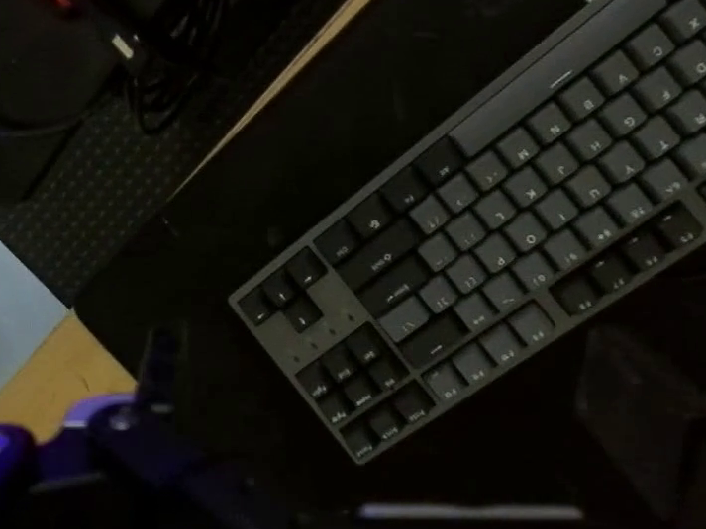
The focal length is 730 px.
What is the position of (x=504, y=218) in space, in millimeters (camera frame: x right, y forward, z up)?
(83, 419, 26)

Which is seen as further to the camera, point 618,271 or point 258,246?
point 258,246

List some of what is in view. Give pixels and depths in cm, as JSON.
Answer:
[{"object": "keyboard", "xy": [543, 176], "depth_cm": 41.8}]

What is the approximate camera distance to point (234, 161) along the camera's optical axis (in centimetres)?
44.2

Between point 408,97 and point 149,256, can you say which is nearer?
point 408,97

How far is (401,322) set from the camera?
434mm

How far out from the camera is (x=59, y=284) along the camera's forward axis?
4.376 ft

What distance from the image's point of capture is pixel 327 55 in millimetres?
421

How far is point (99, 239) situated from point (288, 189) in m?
0.958

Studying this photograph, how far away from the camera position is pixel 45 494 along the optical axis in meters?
0.103

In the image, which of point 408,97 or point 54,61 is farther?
point 54,61

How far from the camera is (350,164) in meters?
0.436

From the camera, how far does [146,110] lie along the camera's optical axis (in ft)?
1.891

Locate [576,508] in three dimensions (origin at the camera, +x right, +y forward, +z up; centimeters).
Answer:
(13.9, 47.9, -15.4)

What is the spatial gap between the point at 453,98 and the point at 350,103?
2.30 inches

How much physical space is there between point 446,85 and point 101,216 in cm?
100.5

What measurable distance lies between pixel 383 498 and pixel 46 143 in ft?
1.094

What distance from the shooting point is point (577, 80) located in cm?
40.6
